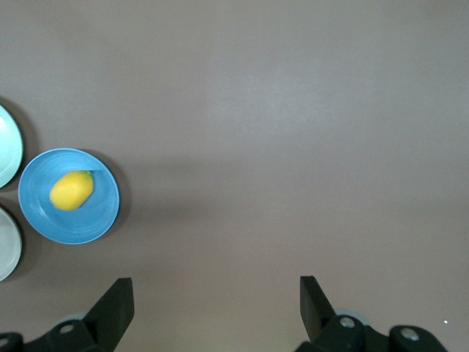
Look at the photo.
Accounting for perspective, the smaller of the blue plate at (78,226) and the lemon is the lemon.
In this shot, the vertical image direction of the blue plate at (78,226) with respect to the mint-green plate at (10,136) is down.
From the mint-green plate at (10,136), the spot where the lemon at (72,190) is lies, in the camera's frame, 14 centimetres to the right, 11 centimetres down and 3 centimetres back.
